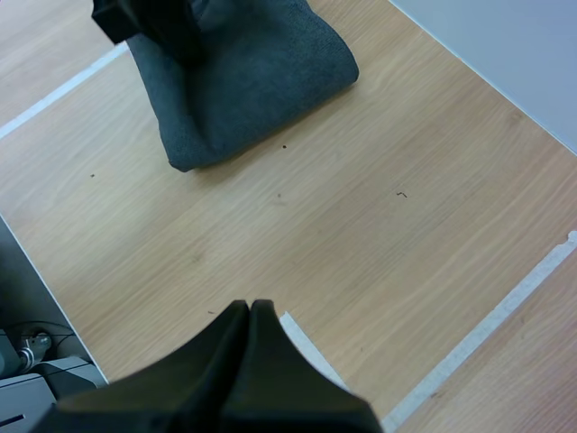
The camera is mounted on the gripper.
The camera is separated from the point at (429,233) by 31.1 cm.
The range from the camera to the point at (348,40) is 36.5 cm.
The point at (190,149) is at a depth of 31.4 cm.
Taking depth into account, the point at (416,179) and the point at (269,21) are 21.0 cm apart.
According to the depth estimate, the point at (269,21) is 34.0 cm from the camera.
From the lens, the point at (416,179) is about 32.3 cm away.
